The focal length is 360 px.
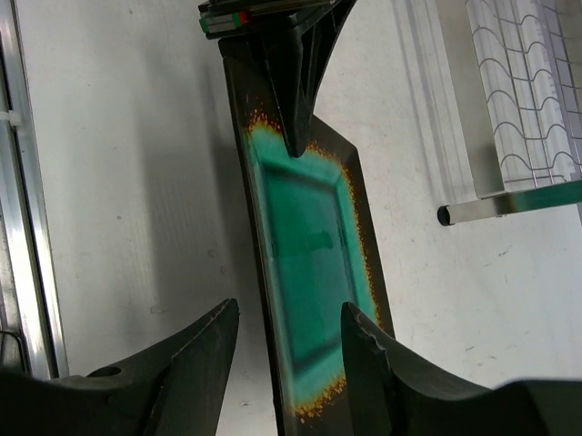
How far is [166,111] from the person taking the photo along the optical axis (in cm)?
25.5

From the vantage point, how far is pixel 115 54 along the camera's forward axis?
0.786 feet

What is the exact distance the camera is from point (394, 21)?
37.6 centimetres

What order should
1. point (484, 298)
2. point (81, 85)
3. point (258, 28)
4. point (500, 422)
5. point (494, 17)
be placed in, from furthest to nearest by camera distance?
point (484, 298), point (494, 17), point (81, 85), point (258, 28), point (500, 422)

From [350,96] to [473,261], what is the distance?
0.249 meters

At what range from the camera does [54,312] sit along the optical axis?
0.698 feet

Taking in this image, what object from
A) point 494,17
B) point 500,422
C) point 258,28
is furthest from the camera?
point 494,17

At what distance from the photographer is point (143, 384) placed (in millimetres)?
70

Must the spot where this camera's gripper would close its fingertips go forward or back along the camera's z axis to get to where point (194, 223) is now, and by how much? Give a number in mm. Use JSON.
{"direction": "forward", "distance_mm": 112}

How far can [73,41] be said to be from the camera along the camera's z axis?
22.7 centimetres

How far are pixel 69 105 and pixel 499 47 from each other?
42.3cm

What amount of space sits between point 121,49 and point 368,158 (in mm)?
228

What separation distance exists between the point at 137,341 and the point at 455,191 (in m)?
0.418

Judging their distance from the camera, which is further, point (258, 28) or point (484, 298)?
point (484, 298)

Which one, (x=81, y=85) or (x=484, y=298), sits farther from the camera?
(x=484, y=298)

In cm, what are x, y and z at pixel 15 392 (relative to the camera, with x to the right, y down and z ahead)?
(-3.3, 2.0, 4.2)

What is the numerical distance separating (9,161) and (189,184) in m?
0.106

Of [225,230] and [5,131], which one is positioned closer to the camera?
[5,131]

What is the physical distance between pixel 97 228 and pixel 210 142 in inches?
3.95

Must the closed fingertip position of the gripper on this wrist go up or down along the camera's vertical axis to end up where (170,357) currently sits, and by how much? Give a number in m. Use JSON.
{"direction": "down", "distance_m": 0.017}

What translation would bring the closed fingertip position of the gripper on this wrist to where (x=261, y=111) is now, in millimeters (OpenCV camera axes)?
(-10, -76, 39)

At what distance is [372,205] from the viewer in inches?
13.77

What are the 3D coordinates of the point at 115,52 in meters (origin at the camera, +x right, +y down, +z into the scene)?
(-0.119, -0.117, 0.240)

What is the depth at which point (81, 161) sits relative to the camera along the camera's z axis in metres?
0.227

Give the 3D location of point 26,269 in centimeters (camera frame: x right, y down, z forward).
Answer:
(-15.5, 2.7, 20.6)

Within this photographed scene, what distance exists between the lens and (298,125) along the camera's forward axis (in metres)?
0.210

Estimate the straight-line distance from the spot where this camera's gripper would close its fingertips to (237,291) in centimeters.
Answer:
13.7
